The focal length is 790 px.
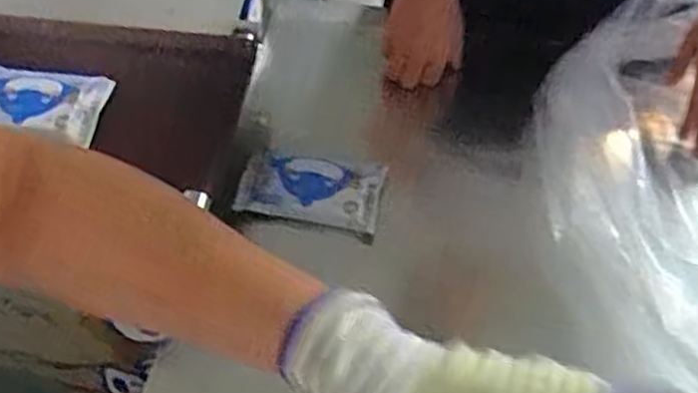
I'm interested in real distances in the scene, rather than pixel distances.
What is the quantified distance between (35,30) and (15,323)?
1.035 feet

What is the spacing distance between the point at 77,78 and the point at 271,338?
1.625 feet

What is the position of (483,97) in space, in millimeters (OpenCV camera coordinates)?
(178, -132, 1052)

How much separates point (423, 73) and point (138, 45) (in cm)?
32.4

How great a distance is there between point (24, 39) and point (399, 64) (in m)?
0.422

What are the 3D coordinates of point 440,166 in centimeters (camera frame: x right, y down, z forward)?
(13.7, -4.6, 119.2)

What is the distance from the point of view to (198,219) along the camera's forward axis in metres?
0.364

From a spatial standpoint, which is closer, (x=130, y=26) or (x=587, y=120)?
(x=587, y=120)

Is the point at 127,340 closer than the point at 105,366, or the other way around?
the point at 127,340

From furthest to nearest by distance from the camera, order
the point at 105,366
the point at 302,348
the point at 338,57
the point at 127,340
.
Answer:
the point at 338,57
the point at 105,366
the point at 127,340
the point at 302,348

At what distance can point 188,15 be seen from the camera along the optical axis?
801 millimetres

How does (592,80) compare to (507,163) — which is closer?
(592,80)

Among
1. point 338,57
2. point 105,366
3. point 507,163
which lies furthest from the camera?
point 507,163

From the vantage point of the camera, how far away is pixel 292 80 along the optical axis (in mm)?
1010

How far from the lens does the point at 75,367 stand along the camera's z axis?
81.7cm

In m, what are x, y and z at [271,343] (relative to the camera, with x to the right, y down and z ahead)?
(-0.033, 0.063, 0.334)

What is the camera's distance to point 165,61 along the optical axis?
0.820 metres

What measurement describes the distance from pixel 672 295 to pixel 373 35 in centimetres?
43.9

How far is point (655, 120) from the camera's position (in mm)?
870

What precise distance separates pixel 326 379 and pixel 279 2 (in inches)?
27.23

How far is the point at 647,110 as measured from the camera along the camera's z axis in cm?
87.1

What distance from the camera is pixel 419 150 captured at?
1.176 m

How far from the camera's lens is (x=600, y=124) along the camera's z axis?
0.725m
